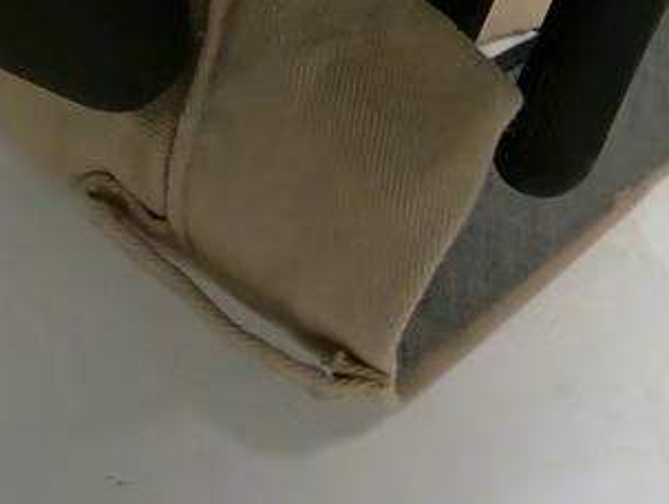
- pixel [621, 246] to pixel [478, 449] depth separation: 1.5 inches
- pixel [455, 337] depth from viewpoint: 7.2 inches
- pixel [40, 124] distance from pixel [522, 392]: 4.3 inches
